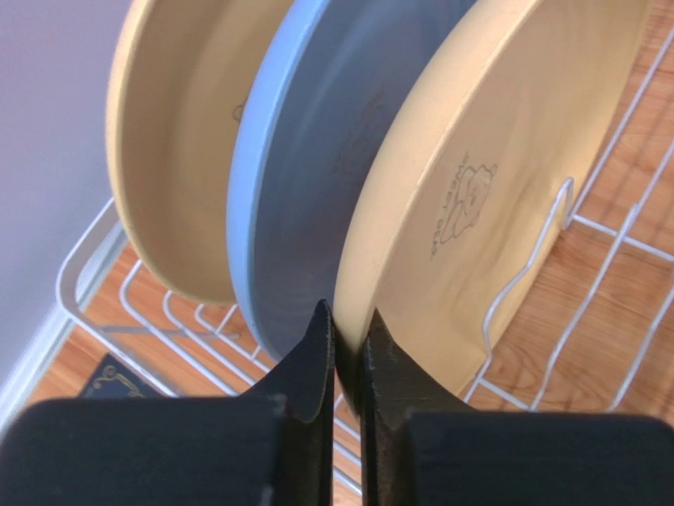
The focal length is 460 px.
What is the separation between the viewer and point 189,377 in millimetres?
311

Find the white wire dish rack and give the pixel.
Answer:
(637, 249)

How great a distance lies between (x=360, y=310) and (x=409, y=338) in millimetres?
82

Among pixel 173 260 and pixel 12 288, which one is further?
pixel 12 288

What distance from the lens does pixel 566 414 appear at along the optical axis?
1.30 inches

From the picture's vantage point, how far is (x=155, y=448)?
1.27 inches

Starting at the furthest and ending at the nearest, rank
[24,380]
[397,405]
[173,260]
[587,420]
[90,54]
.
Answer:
[24,380] > [90,54] > [173,260] > [397,405] > [587,420]

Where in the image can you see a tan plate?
(178,148)

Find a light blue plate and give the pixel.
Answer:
[316,169]

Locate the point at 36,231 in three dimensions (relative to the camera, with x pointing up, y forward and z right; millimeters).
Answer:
(17, 374, -242)

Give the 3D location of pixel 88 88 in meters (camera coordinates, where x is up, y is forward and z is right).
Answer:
(0.131, 0.368, -0.197)

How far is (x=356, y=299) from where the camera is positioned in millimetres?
108

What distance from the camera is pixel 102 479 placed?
0.102 ft

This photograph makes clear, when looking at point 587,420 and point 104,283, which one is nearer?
point 587,420

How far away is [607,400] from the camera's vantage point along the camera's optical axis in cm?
24.4

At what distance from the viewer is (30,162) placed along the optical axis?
35.1 centimetres

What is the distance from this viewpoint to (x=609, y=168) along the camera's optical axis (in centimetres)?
28.5

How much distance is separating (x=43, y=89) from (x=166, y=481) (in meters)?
0.394

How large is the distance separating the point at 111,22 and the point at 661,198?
1.367ft

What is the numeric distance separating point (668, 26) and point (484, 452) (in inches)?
15.44
